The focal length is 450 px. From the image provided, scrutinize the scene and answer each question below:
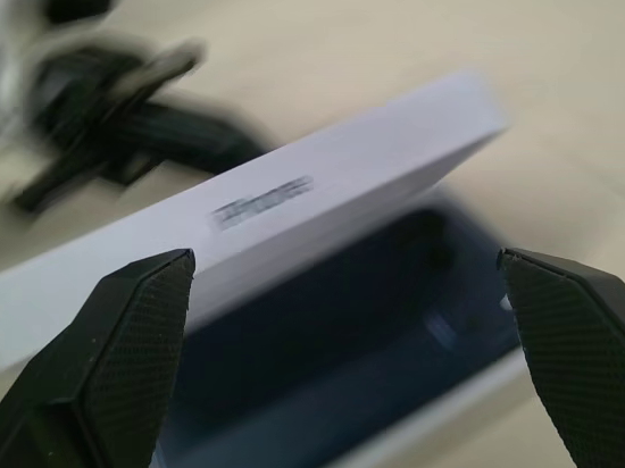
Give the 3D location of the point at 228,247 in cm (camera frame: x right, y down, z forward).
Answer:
(-2.4, 0.4, 12.7)

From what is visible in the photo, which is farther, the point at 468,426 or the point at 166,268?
the point at 468,426

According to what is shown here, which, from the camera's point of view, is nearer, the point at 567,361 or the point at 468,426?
the point at 567,361

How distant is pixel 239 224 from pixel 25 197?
0.11 metres

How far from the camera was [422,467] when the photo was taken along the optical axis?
0.15 metres

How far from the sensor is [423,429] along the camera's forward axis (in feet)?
0.52

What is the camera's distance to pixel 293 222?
5.18 inches

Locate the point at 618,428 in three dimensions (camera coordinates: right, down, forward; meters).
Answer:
(0.044, 0.028, 0.064)

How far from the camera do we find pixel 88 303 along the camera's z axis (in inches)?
2.74

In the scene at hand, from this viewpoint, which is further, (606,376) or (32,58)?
(32,58)

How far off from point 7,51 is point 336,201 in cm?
14.4

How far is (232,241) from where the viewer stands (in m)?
0.13

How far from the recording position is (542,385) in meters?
0.08

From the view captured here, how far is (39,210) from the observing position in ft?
0.59

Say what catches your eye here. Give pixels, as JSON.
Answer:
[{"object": "phone", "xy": [348, 348]}]

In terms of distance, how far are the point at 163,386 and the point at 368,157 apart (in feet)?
0.30

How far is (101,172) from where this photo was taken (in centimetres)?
19.9

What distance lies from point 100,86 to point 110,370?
6.31 inches
